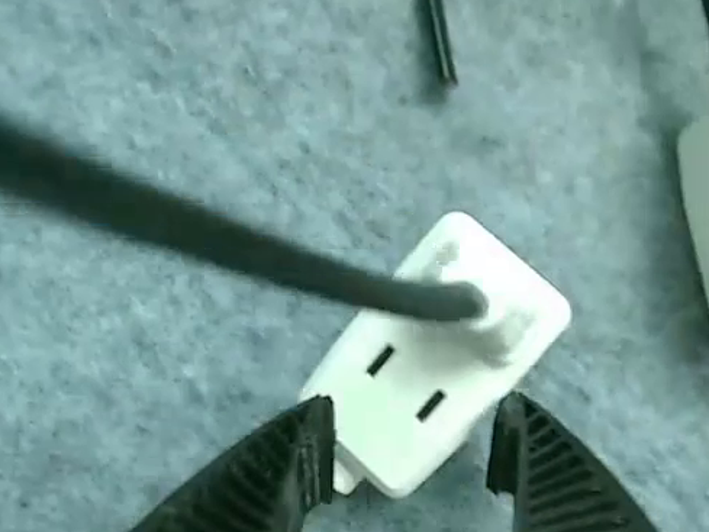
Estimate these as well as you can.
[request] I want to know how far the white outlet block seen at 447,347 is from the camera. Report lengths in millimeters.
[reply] 116mm from the camera.
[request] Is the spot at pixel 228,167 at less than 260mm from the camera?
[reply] Yes
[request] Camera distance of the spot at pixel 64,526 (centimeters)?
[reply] 13.7cm.
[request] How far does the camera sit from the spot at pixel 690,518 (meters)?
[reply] Its depth is about 0.128m.
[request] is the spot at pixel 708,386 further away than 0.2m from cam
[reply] No
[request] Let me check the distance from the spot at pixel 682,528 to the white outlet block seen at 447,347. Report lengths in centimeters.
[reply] It comes to 6.4cm.
